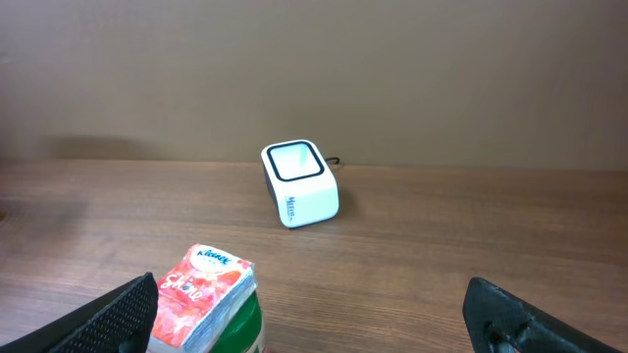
Query: From where the camera is, is point (219, 255) the more distant one compared to point (387, 293)? Write 1 for yes and 0 for no.
Result: 0
Query: From where the camera is, is point (473, 292) the more distant one compared to point (250, 212)? Write 1 for yes and 0 for no.
Result: 0
Query: From where the camera is, is point (67, 280) the more distant one compared to point (166, 98)? Write 1 for yes and 0 for no.
Result: 0
Query: What distance separates point (250, 212) from point (166, 98) (cm)? Number only.
Result: 34.4
Query: Is point (409, 273) less than 70 centimetres from the camera? Write 1 for yes and 0 for no.
Result: 1
